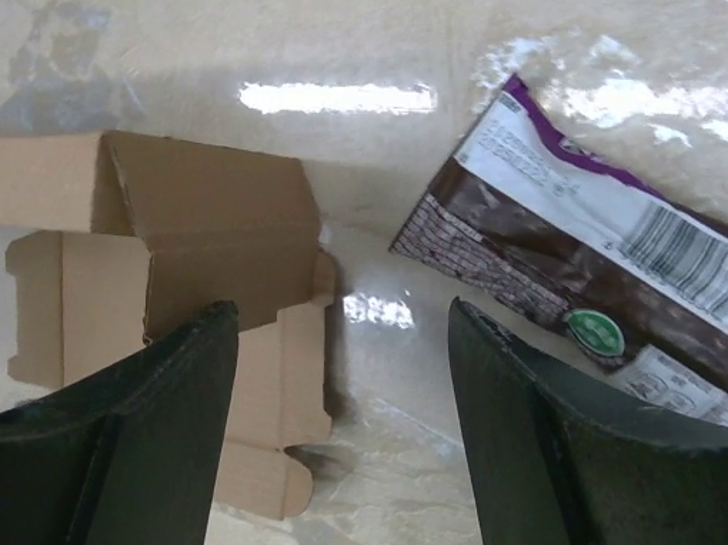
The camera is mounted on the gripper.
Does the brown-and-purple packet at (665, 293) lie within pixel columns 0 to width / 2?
no

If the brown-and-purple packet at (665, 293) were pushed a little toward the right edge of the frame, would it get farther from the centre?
yes

